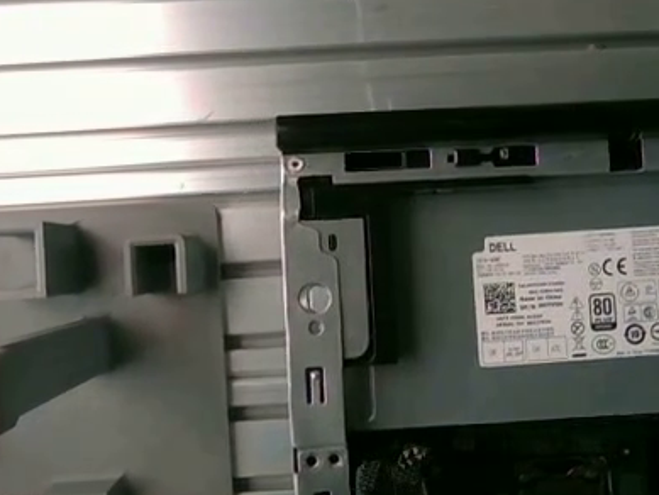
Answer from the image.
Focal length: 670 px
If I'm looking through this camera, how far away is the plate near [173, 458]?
37.3 cm

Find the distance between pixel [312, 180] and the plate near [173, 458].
22.7 cm

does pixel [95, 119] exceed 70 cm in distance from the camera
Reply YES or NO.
NO

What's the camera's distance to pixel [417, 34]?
37.7 cm

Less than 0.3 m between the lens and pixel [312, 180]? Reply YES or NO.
YES

